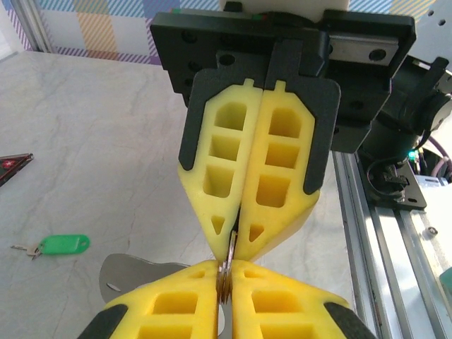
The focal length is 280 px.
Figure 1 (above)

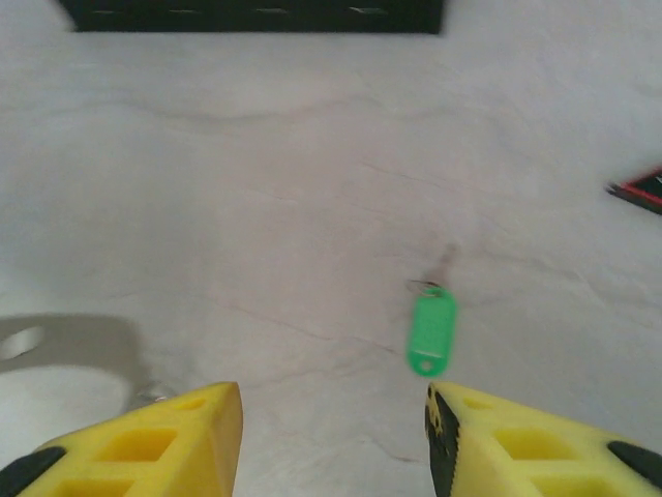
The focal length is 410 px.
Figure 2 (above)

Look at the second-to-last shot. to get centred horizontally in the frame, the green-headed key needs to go right.
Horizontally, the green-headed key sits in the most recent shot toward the right.
